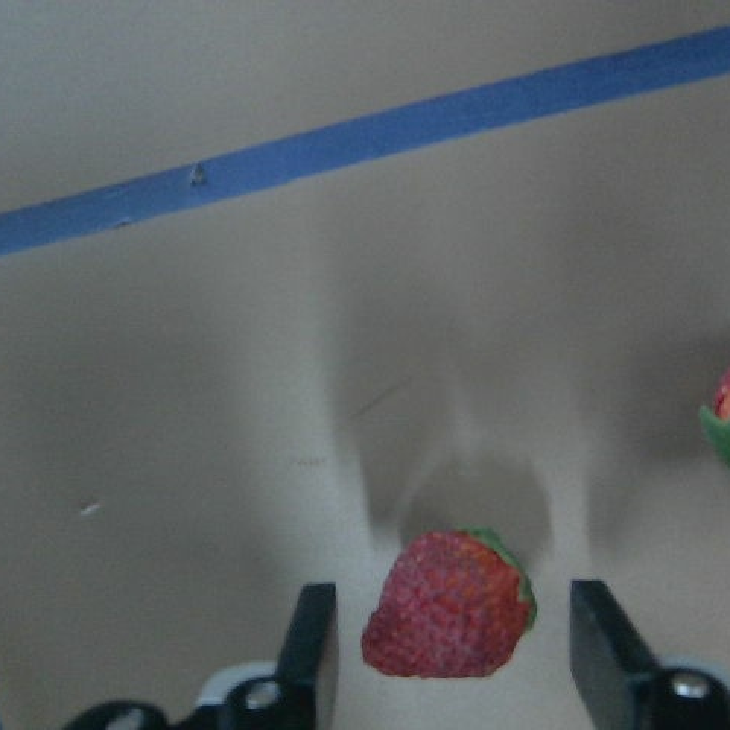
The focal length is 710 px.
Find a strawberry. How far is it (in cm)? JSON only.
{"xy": [455, 609], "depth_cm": 14.8}
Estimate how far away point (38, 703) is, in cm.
18.9
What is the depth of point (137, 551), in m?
0.18
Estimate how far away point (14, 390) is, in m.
0.18
